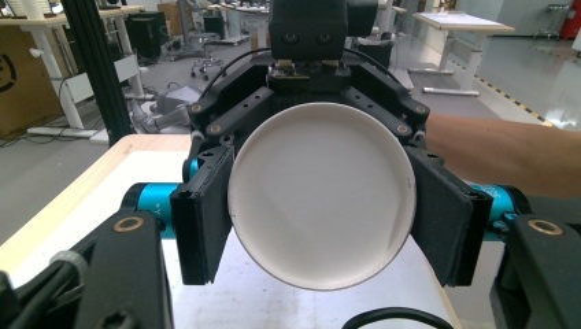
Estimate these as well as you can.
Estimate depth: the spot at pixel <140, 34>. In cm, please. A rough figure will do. The depth is 366 centimeters.
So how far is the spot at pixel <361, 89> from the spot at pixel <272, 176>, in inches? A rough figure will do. About 5 inches, straight-line.
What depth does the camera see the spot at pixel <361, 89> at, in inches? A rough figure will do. I'd estimate 7 inches.
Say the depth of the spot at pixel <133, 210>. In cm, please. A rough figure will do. Depth: 7 centimeters.
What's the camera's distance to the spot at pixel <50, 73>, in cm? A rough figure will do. Approximately 174 centimeters.
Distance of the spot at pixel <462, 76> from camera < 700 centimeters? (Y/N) Y
